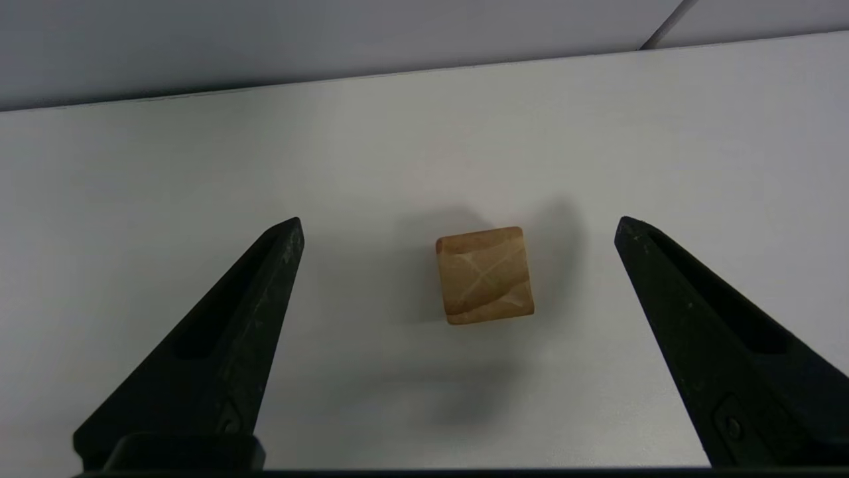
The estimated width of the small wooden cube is 2.6cm.
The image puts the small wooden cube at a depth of 12.6cm.
